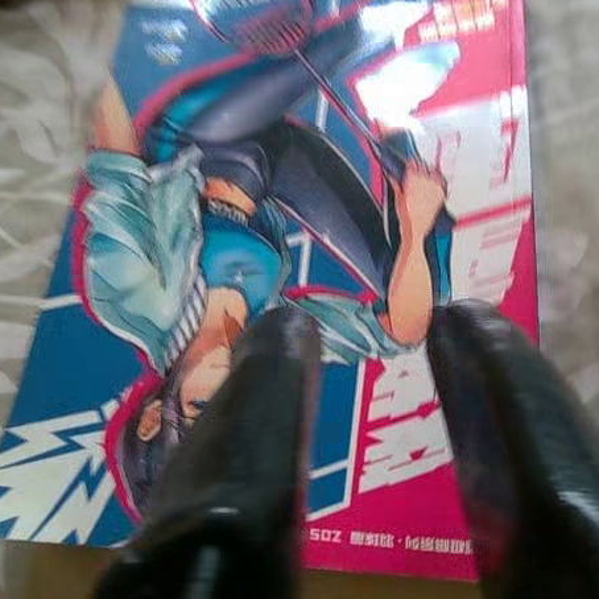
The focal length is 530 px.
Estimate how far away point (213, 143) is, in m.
0.177
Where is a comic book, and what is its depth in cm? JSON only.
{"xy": [319, 157], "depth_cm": 17.7}
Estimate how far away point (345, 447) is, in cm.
14.5
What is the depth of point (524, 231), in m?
0.166
